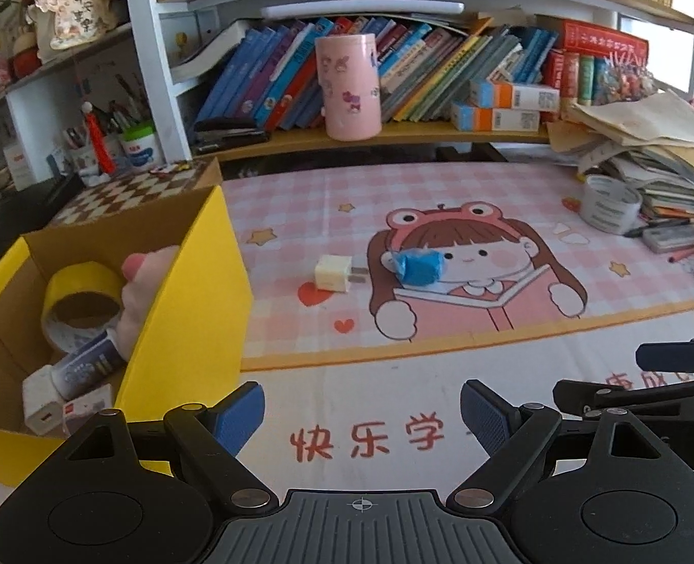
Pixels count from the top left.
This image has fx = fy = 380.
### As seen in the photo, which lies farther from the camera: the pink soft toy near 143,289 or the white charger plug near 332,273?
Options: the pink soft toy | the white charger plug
the white charger plug

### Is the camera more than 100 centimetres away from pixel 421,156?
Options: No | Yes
No

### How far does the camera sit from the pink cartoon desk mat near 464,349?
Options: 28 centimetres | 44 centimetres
28 centimetres

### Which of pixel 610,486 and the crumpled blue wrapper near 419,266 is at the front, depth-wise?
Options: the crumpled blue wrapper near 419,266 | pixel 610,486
pixel 610,486

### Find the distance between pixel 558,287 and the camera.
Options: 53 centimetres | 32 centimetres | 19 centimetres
32 centimetres

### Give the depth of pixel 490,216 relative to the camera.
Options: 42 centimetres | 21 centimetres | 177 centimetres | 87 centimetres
42 centimetres

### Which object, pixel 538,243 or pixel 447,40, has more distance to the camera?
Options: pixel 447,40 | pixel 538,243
pixel 447,40

